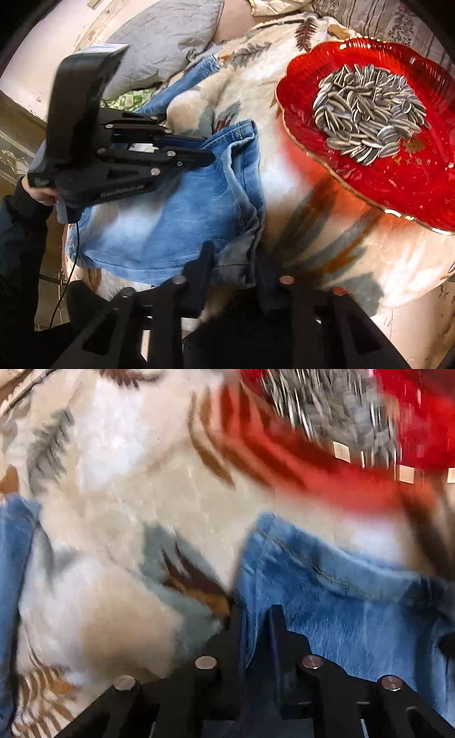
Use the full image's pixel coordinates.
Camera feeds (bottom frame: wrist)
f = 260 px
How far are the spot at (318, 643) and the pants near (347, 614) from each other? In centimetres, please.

2.1

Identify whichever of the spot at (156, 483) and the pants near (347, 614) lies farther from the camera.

spot at (156, 483)

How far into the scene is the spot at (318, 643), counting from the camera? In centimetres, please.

12.2

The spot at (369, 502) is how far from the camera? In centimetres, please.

14.3

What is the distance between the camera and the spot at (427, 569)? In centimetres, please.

12.7

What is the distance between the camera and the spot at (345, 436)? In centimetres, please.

15.2

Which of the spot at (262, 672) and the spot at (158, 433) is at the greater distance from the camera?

spot at (158, 433)

